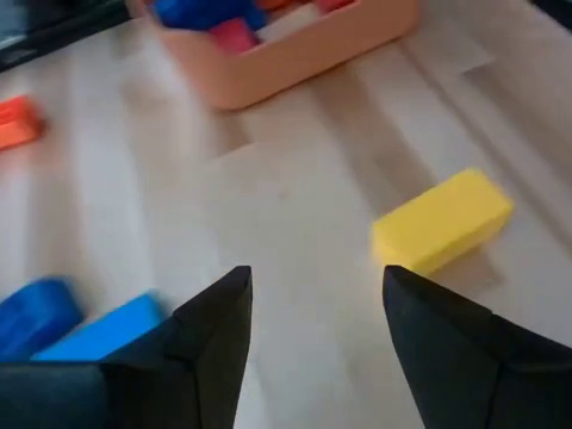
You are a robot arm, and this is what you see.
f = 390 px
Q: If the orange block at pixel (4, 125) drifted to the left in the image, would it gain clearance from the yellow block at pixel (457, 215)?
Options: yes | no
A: yes
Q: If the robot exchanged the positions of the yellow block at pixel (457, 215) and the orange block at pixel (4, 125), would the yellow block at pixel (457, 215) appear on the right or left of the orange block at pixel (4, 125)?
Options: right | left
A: left
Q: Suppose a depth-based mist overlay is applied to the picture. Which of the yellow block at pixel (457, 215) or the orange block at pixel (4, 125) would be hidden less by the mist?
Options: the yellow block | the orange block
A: the yellow block
